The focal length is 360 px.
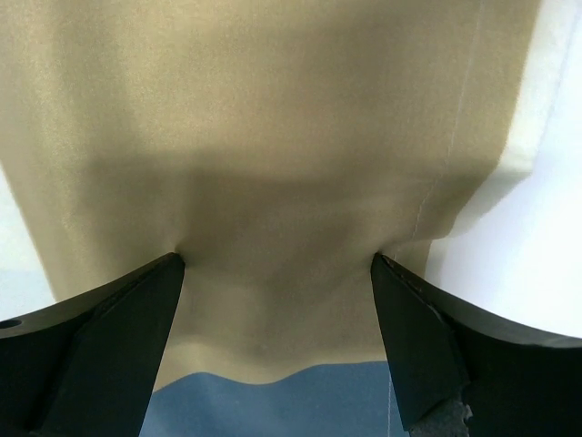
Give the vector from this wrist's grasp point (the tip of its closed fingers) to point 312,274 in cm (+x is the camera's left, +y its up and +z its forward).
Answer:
(-1.5, -0.5, 0.0)

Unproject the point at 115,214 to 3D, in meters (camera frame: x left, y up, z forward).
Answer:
(0.069, 0.004, 0.139)

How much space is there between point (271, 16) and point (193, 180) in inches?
2.39

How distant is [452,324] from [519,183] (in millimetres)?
77

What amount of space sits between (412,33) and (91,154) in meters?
0.115

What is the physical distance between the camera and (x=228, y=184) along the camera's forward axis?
0.132m

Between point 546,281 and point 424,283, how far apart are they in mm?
79

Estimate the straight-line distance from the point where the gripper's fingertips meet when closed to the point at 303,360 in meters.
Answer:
0.059

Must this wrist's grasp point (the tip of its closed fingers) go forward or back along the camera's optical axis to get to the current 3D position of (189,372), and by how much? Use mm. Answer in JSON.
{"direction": "forward", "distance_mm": 33}

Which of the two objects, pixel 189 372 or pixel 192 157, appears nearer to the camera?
pixel 192 157

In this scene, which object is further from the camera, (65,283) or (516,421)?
(65,283)

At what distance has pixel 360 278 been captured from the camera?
5.91 inches

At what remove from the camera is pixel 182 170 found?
13.0 centimetres

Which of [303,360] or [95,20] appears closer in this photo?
[95,20]

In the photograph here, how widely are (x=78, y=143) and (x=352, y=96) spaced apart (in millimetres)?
97

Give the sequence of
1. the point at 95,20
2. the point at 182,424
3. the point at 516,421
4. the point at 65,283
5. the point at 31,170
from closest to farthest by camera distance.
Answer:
the point at 516,421 < the point at 95,20 < the point at 31,170 < the point at 65,283 < the point at 182,424

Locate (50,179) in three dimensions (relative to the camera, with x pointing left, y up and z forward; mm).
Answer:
(91, 17, 133)

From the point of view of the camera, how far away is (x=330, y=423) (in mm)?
199

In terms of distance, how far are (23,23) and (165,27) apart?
4.3 cm

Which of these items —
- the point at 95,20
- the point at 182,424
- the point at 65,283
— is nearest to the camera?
the point at 95,20

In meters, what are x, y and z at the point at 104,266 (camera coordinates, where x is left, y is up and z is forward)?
(0.080, -0.018, 0.151)

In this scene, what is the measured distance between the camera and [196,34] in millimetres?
108

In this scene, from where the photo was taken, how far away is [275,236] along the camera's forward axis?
141mm

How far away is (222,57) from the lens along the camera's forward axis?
0.111 meters

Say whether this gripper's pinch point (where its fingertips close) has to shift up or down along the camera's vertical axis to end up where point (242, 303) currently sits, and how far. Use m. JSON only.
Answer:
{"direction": "down", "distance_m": 0.019}

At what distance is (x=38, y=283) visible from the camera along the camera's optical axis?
158mm

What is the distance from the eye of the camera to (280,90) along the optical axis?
11.5 cm
